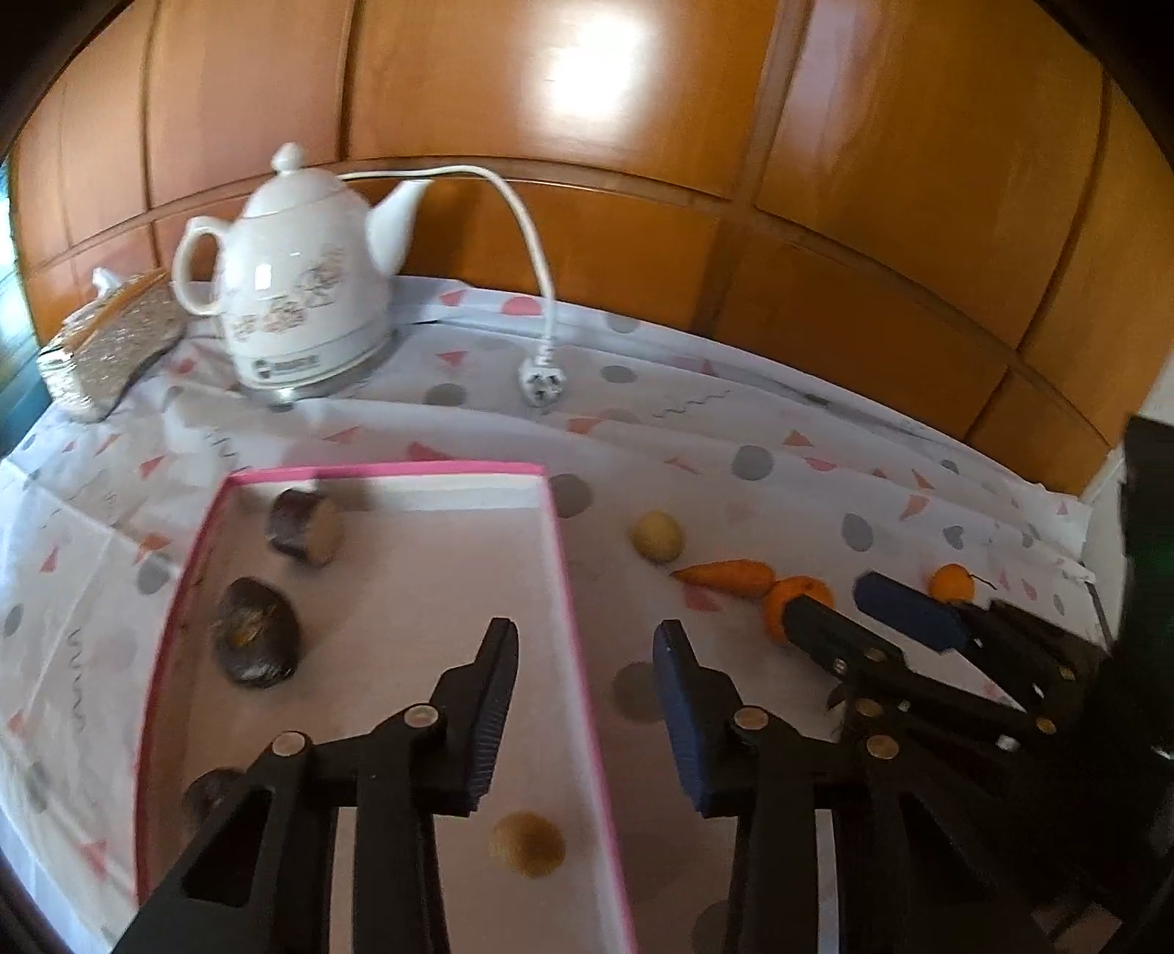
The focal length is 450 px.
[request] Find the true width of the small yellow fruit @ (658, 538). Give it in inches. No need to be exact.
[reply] 1 inch
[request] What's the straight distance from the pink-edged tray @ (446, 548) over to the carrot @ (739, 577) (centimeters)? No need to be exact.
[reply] 15 centimeters
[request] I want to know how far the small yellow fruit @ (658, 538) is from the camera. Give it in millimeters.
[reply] 233 millimeters
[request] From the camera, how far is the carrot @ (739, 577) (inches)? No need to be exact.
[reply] 9 inches
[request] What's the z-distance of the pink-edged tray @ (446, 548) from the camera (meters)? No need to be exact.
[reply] 0.22 meters
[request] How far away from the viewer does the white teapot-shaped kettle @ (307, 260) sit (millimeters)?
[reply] 226 millimeters
